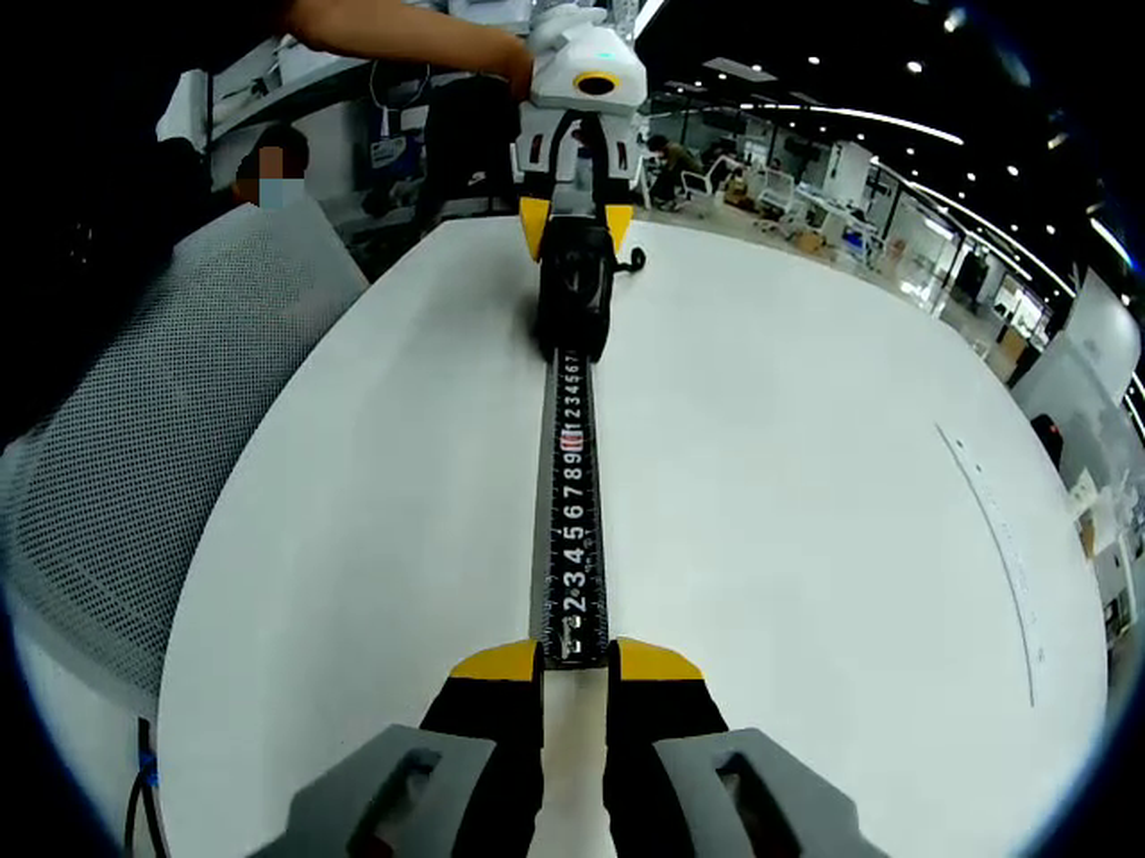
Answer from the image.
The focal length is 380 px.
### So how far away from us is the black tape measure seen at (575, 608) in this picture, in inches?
Roughly 5.0 in

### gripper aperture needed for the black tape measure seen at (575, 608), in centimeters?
Roughly 2.1 cm

